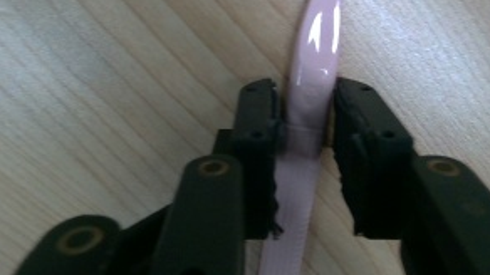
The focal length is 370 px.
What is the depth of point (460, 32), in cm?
10.6
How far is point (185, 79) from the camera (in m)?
0.108
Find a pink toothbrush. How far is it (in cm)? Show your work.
Position in the image: (314, 69)
Endpoints: (290, 84), (331, 91)
Apparent size = √((331 - 290)² + (91 - 84)²) = 42 px
Real size ≈ 1.0 cm
Depth = focal length · real size / apparent size = 370 · 1.0 / 42 = 8.8 cm
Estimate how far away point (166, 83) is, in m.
0.108
